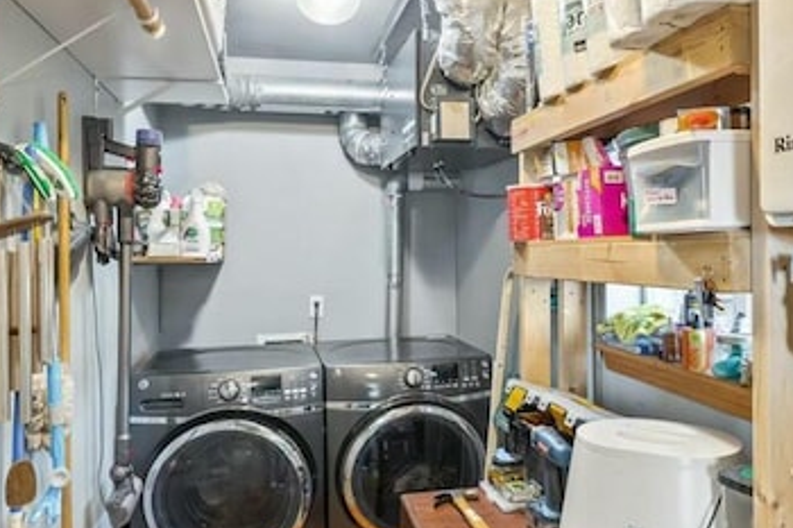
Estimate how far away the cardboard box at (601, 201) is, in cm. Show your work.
Edge pixels: (604, 165), (604, 237)
Real size ≈ 16.6 cm
Apparent size = 237 - 165 = 72 px
Focal length ≈ 680 px
Depth = focal length · real size / apparent size = 680 · 16.6 / 72 = 156.8 cm
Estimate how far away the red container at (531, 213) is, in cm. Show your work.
Edge pixels: (527, 183), (527, 242)
Real size ≈ 16.9 cm
Apparent size = 242 - 183 = 59 px
Depth = focal length · real size / apparent size = 680 · 16.9 / 59 = 194.8 cm
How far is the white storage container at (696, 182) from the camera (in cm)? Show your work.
Edge pixels: (626, 179), (751, 179)
Real size ≈ 22.4 cm
Apparent size = 751 - 626 = 125 px
Depth = focal length · real size / apparent size = 680 · 22.4 / 125 = 121.9 cm
